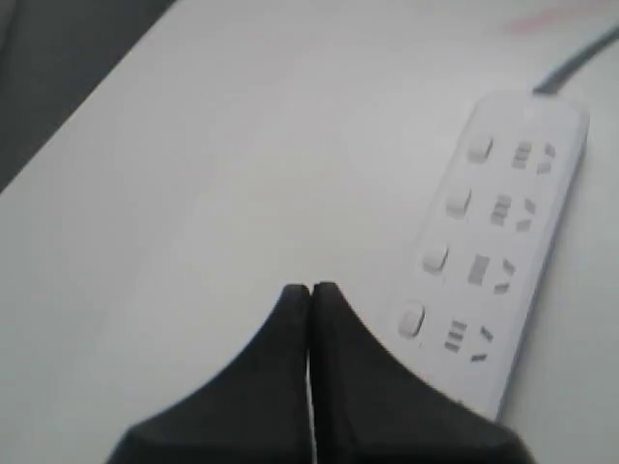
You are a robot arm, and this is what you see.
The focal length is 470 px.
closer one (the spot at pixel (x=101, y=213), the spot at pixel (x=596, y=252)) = spot at pixel (x=596, y=252)
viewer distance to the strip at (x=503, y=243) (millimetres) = 281
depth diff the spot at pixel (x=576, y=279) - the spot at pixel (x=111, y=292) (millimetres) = -138
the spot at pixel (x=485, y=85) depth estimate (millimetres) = 367
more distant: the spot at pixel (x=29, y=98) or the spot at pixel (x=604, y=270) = spot at pixel (x=29, y=98)
